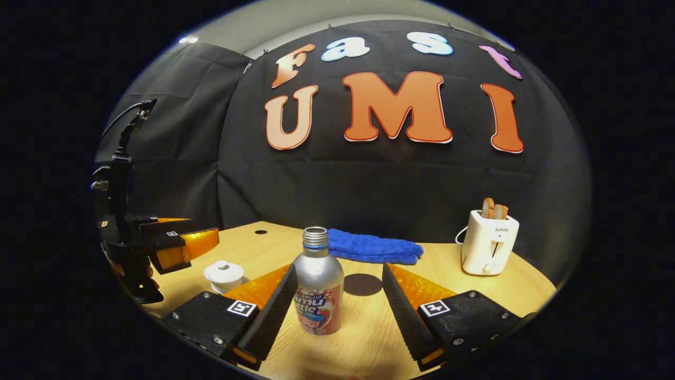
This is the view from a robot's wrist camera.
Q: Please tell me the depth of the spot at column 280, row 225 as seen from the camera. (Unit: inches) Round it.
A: 28 inches
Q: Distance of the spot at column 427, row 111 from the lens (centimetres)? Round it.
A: 42 centimetres
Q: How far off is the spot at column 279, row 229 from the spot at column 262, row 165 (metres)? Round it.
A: 0.33 metres
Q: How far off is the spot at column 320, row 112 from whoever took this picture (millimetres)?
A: 574 millimetres
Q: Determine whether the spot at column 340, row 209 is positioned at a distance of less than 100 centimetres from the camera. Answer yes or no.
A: yes
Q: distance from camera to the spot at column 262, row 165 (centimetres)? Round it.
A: 70 centimetres
